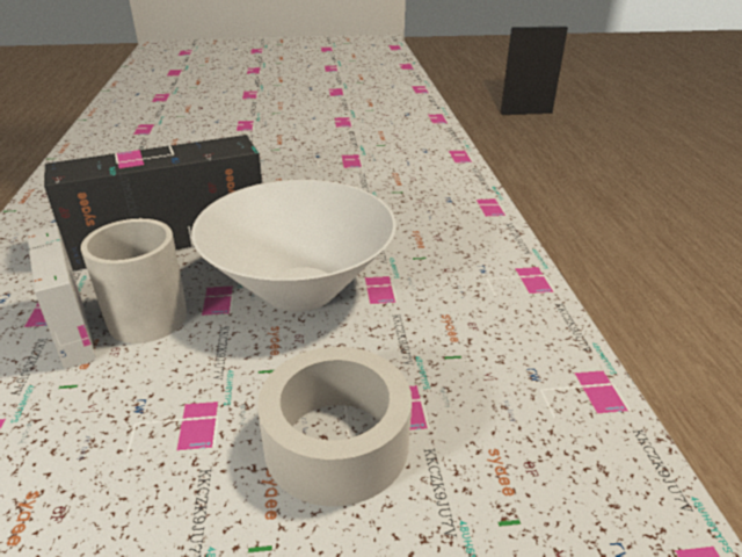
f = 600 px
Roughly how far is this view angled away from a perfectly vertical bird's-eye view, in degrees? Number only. 55
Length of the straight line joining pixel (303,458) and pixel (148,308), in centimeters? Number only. 22.2
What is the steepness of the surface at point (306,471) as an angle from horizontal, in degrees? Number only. 90
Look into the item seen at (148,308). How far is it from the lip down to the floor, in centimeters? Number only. 8.0
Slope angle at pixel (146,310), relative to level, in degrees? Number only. 89
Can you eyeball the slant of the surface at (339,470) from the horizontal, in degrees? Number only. 90
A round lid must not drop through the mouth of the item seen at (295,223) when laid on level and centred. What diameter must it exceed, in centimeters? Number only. 18.2
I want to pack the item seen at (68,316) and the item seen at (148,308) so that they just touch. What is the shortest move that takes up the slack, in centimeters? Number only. 1.4
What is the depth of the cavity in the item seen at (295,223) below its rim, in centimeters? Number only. 7.3
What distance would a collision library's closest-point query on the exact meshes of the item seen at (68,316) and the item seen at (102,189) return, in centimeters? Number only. 5.2
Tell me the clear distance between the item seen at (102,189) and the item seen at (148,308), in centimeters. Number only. 7.5
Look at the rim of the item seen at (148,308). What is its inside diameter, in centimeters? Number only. 6.5
